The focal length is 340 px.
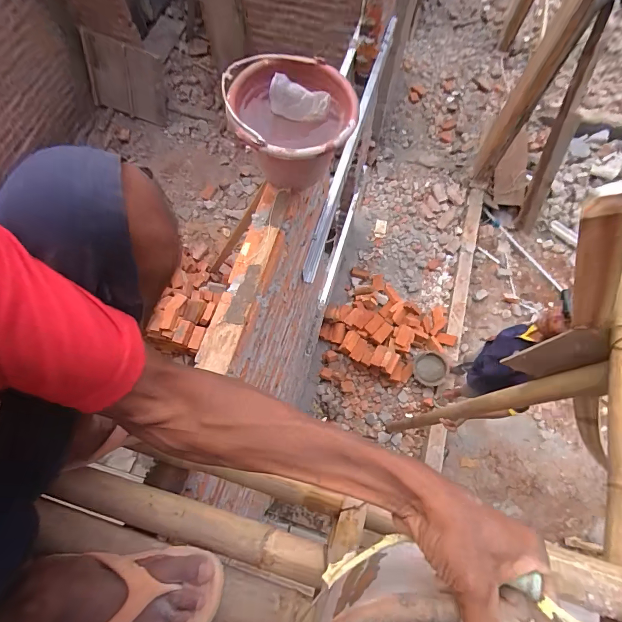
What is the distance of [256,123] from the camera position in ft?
2.461

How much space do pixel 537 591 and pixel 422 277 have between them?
2.713 m

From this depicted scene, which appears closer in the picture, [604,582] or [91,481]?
[604,582]

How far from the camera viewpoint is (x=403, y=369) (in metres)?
2.444

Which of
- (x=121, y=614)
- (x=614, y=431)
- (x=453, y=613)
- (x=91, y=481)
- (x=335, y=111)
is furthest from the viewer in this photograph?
(x=335, y=111)

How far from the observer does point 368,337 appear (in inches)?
96.93

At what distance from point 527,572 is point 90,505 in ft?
1.872

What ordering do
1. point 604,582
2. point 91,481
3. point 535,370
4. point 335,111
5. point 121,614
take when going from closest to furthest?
1. point 121,614
2. point 604,582
3. point 91,481
4. point 335,111
5. point 535,370

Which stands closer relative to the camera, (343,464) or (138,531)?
(343,464)

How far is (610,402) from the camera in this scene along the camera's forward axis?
1.916ft

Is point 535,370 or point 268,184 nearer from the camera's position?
point 268,184

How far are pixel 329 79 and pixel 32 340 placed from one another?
0.721 meters

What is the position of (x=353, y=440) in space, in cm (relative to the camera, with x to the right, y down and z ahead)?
(3.5, 10.7, 27.7)

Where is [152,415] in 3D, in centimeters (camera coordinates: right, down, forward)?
(-13.1, 8.7, 28.1)

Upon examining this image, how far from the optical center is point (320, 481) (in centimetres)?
27.7

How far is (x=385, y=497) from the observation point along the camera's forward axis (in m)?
0.267

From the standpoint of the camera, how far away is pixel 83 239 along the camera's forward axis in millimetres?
229

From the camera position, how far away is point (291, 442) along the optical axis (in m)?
0.279

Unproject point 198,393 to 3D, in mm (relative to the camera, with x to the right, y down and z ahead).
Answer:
(-95, 70, 284)

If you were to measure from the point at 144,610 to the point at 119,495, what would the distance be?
0.530 ft

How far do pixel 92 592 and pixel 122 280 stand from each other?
14.81 inches

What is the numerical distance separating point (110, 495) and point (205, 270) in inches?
92.48

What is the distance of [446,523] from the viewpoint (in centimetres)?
24.1
